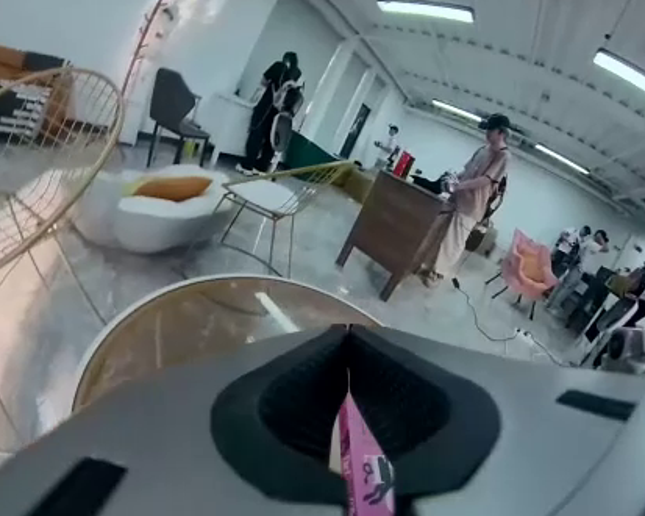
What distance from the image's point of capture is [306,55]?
2.811 metres

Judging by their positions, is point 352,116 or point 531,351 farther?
point 352,116

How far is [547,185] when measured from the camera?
347.3cm

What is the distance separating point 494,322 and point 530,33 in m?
3.086

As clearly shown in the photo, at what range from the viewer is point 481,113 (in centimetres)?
346.6

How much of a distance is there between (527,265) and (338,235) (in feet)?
7.534

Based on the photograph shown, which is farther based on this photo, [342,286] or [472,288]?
[472,288]

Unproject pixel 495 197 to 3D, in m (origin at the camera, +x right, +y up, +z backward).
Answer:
(1.431, 0.444, -1.605)

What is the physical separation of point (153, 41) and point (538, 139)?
6.174 metres

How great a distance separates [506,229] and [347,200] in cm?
362.0

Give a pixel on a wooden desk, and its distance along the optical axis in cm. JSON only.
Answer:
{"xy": [397, 225], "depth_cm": 141.4}

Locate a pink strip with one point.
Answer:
(364, 493)

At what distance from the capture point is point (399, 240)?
1.426 m

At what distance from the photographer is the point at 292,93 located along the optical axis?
225.1 centimetres

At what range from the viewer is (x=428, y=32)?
7.195 ft

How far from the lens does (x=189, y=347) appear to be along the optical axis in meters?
0.484

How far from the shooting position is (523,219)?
394.8 cm

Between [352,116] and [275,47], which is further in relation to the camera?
[352,116]

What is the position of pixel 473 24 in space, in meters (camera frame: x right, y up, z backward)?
(1.787, 2.686, -1.579)
